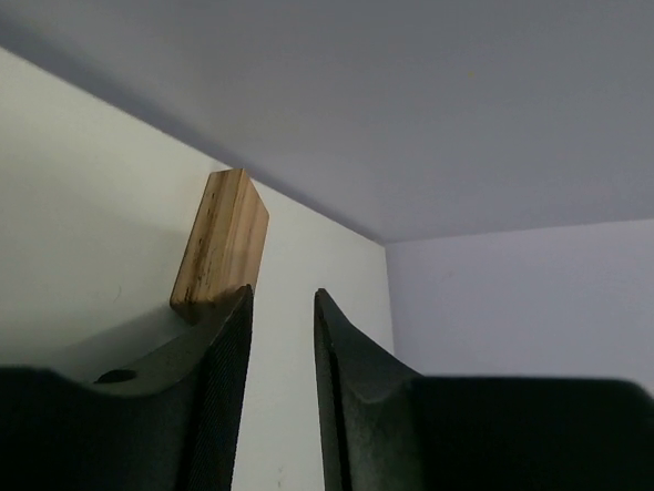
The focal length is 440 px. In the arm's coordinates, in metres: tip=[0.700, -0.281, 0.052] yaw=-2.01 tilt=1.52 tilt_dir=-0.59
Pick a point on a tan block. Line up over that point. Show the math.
Tan block: at (222, 241)
Where the gripper would land: (201, 303)
Offset right in the image ≈ -0.016 m (as if seen from straight overhead; perspective puts the point's pixel right of the landing spot)
Offset up in the image ≈ 0.016 m
Image right, in the arm's axes = (cos(yaw), sin(yaw)) = (cos(-2.01), sin(-2.01)) = (-0.425, -0.905)
Image up, in the arm's axes = (-sin(yaw), cos(yaw)) = (0.905, -0.425)
Move = offset right × image right + offset up × image up = -0.016 × (-0.425, -0.905) + 0.016 × (0.905, -0.425) = (0.021, 0.008) m
Goal = tip + move = (0.700, -0.281) + (0.021, 0.008) = (0.721, -0.273) m
Distance to move = √(0.021² + 0.008²) = 0.022 m
Already lined up (within 0.02 m)? 0.022 ≥ 0.02, so no
